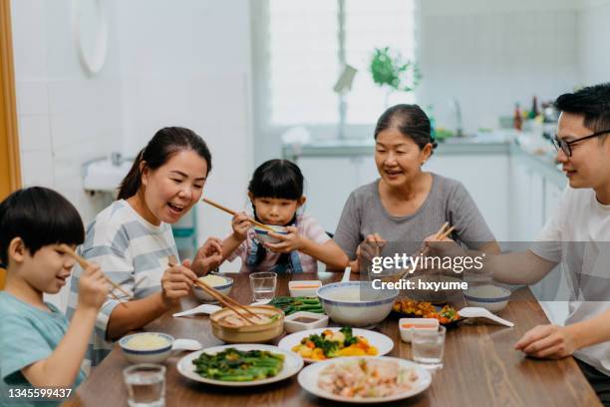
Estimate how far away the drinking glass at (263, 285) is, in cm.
218.4
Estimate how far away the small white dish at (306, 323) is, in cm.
193.8
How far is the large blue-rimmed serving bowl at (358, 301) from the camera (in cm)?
189.9
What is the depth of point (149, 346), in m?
1.67
